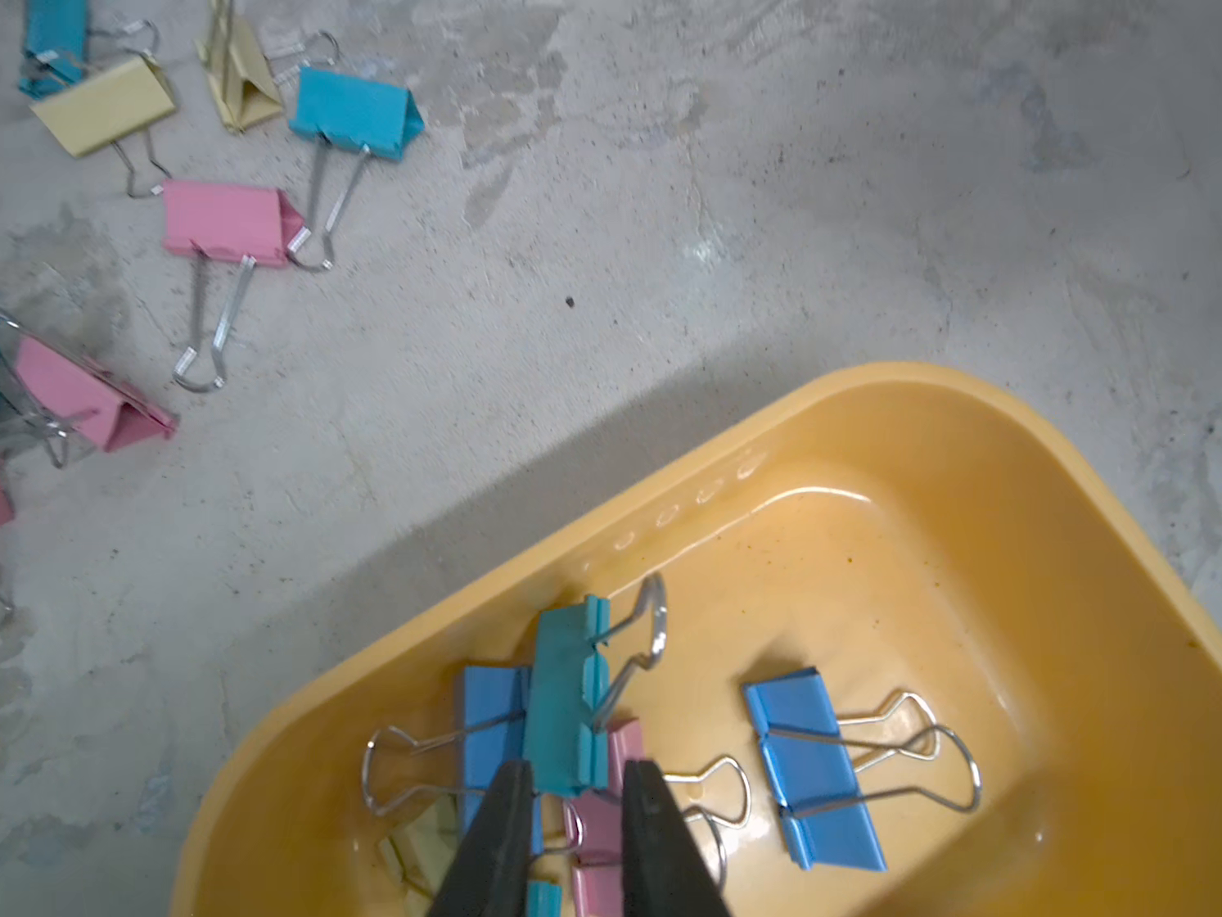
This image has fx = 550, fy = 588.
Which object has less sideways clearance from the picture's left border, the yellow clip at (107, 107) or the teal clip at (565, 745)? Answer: the yellow clip
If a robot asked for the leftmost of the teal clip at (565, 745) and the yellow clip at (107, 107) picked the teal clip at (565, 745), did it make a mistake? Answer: yes
